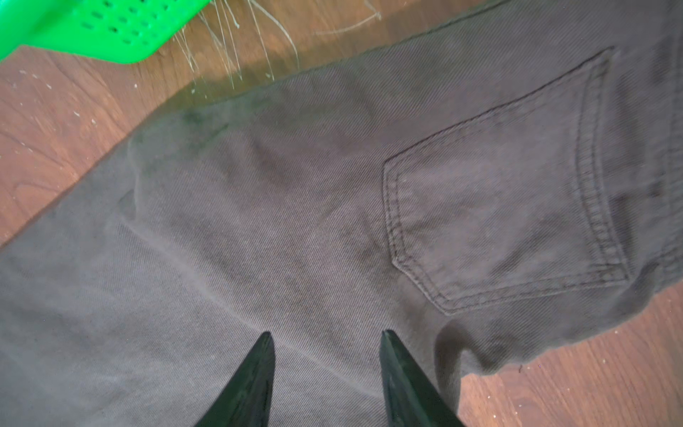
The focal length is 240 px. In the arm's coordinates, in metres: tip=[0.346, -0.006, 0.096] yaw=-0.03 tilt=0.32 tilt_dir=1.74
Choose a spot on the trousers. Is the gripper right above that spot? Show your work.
Trousers: pixel (439, 190)
Going straight down, the gripper lands at: (342, 273)
Gap right in the picture ≈ 0.062 m
Gap up in the picture ≈ 0.055 m
Picture right, in the arm's axes = (cos(yaw), sin(yaw)) = (cos(-0.03), sin(-0.03)) = (1.000, -0.030)
Picture up, in the arm's axes = (-sin(yaw), cos(yaw)) = (0.030, 1.000)
Move = gap right × picture right + gap up × picture up = 0.062 × (1.000, -0.030) + 0.055 × (0.030, 1.000) = (0.064, 0.053) m
Target = tip + move = (0.346, -0.006) + (0.064, 0.053) = (0.410, 0.047) m
Length of the move = √(0.064² + 0.053²) = 0.083 m
Lined up (within 0.02 m)? 0.083 ≥ 0.02, so no
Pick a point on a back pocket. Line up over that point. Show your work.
Back pocket: pixel (499, 223)
Going straight down, the gripper lands at: (342, 273)
Gap right in the picture ≈ 0.101 m
Gap up in the picture ≈ 0.035 m
Picture right, in the arm's axes = (cos(yaw), sin(yaw)) = (cos(-0.03), sin(-0.03)) = (1.000, -0.030)
Picture up, in the arm's axes = (-sin(yaw), cos(yaw)) = (0.030, 1.000)
Move = gap right × picture right + gap up × picture up = 0.101 × (1.000, -0.030) + 0.035 × (0.030, 1.000) = (0.102, 0.032) m
Target = tip + move = (0.346, -0.006) + (0.102, 0.032) = (0.448, 0.026) m
Length of the move = √(0.102² + 0.032²) = 0.107 m
Lined up before moving (within 0.02 m)? 0.107 ≥ 0.02, so no
